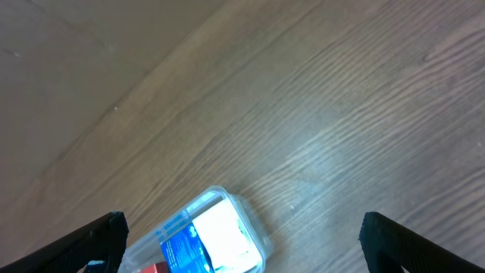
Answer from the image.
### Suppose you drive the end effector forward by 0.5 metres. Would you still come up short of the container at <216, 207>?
No.

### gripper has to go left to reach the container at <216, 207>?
Yes.

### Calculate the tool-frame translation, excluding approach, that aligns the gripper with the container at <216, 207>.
Left 0.041 metres; down 0.203 metres.

